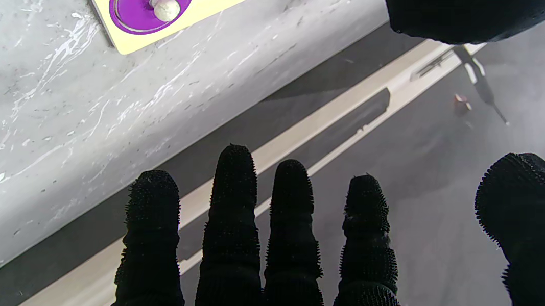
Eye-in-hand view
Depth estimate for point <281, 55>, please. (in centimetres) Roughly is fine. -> 39 cm
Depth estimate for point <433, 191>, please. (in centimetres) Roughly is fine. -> 63 cm
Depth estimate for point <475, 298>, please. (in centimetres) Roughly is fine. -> 61 cm
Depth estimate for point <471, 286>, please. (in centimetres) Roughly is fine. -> 61 cm
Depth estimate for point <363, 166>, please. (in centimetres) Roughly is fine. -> 59 cm
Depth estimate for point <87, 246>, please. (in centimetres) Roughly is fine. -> 41 cm
